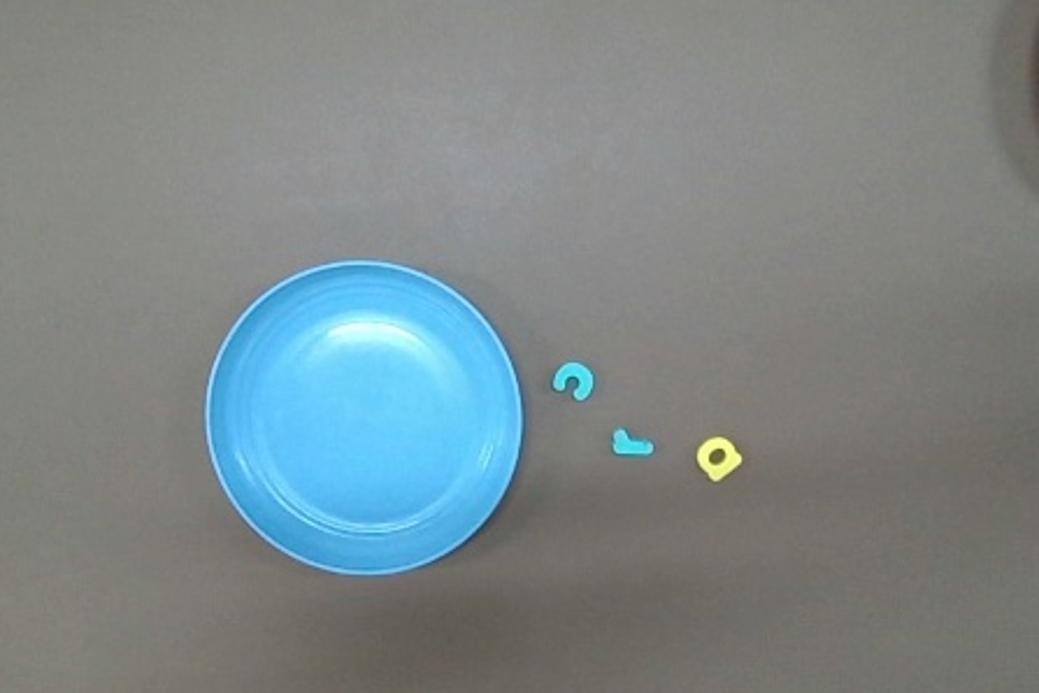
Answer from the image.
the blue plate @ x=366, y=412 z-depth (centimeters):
58
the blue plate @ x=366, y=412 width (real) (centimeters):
20
